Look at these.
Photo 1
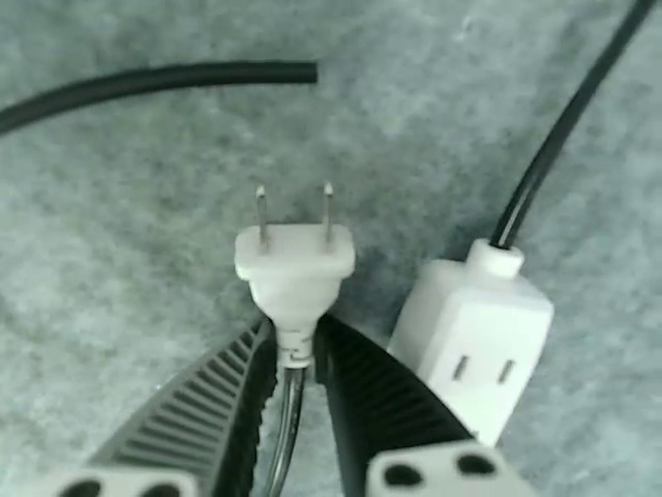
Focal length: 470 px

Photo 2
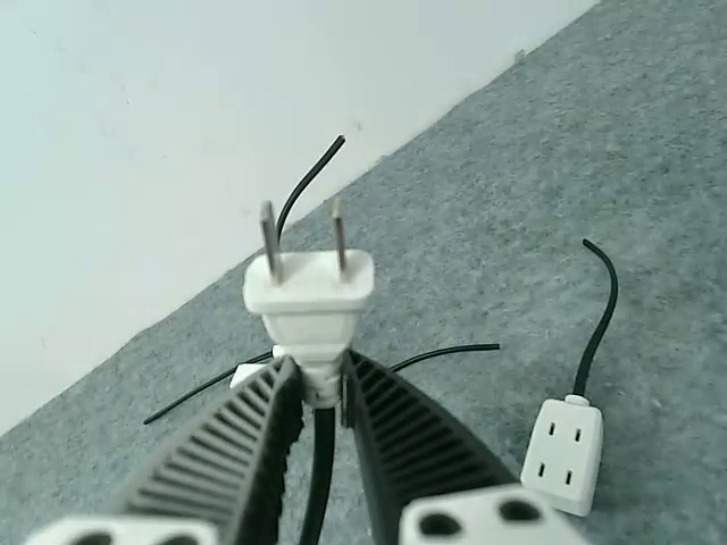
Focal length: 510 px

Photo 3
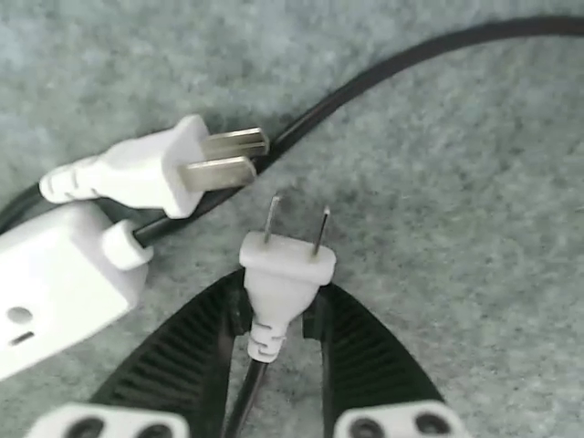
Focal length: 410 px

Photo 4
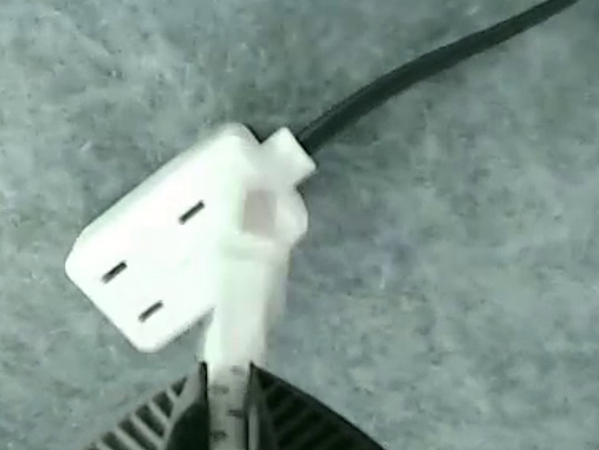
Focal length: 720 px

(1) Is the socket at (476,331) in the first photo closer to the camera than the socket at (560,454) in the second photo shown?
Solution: Yep.
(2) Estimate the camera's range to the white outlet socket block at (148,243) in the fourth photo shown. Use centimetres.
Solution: Approx. 15.4 cm.
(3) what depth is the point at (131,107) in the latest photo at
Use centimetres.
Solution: Approx. 16.0 cm.
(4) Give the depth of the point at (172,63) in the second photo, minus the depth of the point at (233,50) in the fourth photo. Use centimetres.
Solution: 26.2 cm.
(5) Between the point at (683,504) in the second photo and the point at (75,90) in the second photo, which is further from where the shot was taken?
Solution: The point at (75,90) in the second photo.
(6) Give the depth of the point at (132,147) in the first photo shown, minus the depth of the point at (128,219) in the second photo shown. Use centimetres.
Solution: -34.2 cm.
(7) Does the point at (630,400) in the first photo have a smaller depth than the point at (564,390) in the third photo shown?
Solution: Nope.
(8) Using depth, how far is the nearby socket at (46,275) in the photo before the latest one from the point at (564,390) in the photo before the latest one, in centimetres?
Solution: Approx. 15.9 cm.
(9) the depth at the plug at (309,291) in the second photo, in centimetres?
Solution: Approx. 9.4 cm.
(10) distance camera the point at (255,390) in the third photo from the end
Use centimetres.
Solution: Approx. 10.8 cm.
